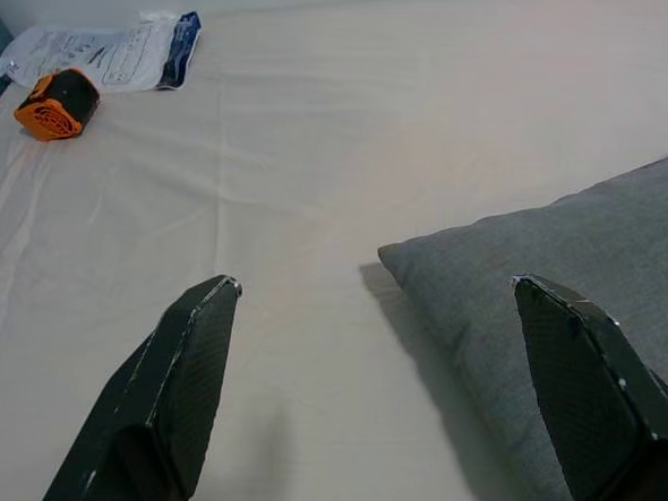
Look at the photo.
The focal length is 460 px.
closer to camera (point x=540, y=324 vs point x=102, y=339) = point x=540, y=324
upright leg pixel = can't see any upright leg
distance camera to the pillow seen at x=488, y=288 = 30.6 cm
